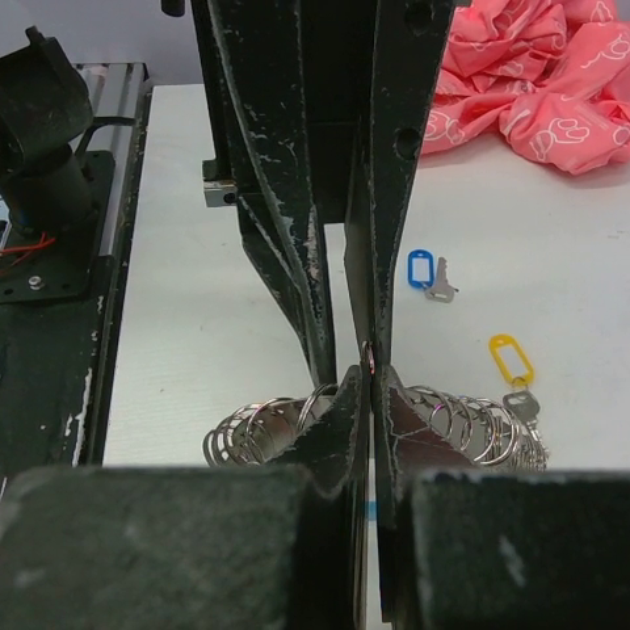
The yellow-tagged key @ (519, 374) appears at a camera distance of 38.0 cm.
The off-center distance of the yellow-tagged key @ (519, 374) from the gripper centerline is 10.5 cm right.
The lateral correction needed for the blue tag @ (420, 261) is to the right.
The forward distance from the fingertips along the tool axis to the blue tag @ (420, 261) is 24.0 cm.
